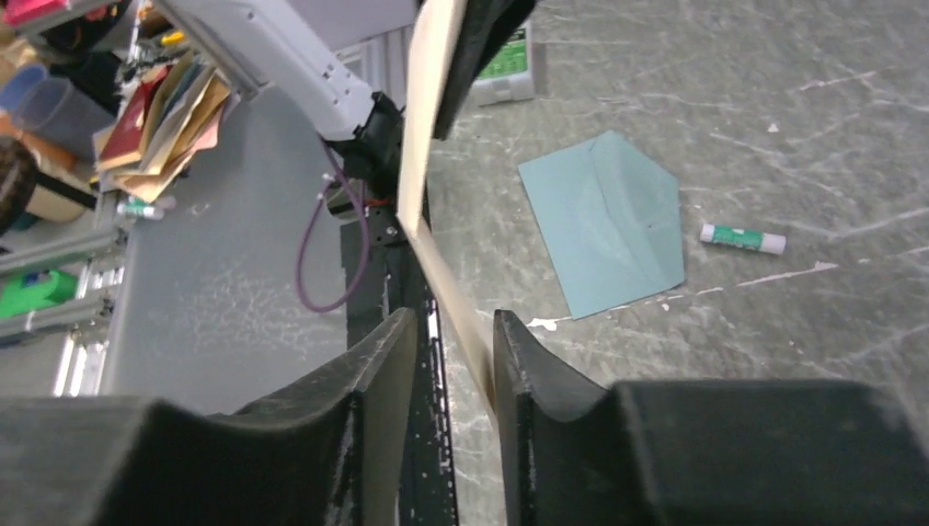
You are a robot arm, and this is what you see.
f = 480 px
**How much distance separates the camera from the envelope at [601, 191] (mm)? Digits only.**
585

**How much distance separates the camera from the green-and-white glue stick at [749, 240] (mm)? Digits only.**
505

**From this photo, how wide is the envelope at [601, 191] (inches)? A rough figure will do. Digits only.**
6

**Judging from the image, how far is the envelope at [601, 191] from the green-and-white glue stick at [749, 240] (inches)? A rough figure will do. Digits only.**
7

